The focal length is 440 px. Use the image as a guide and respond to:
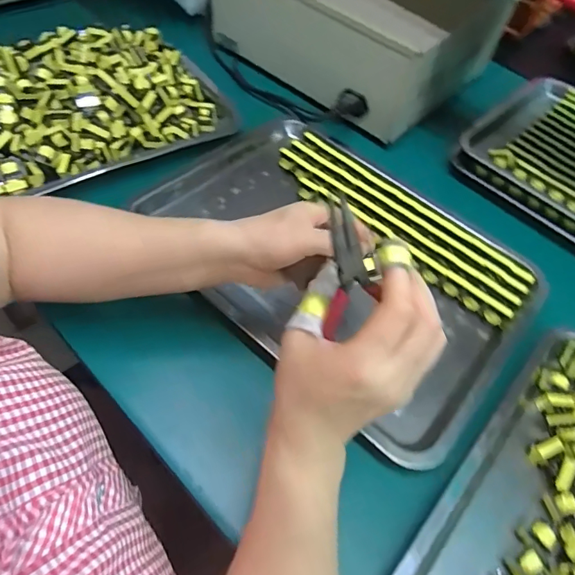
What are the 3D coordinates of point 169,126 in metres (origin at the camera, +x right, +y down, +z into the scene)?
(-0.143, -0.195, 0.539)

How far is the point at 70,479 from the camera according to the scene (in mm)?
252

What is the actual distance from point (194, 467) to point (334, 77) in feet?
1.82

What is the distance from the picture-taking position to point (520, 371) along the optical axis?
417 mm

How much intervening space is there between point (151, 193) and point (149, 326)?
0.17 m

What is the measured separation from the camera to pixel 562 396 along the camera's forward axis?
401 mm

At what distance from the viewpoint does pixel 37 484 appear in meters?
0.23

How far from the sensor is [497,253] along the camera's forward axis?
1.621 ft

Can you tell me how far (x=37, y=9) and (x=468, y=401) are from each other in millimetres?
838

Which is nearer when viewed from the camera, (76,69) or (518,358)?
(518,358)

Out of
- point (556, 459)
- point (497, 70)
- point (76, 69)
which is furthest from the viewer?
point (497, 70)

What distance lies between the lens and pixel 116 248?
0.34 metres

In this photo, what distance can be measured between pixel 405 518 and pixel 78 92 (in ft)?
1.79

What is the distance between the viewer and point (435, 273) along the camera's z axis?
0.48 m

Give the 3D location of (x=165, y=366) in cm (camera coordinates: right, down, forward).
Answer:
(-10.9, 7.1, 40.0)

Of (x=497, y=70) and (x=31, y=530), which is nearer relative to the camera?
(x=31, y=530)

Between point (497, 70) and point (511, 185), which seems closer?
point (511, 185)

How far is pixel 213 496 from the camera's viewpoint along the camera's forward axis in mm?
340

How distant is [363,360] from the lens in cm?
23.6

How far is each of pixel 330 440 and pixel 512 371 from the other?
0.24 meters

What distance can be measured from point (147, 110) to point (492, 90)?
0.70 meters

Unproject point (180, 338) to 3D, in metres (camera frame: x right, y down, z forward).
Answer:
(-0.098, 0.047, 0.406)

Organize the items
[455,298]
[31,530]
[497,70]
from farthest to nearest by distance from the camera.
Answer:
[497,70] > [455,298] > [31,530]
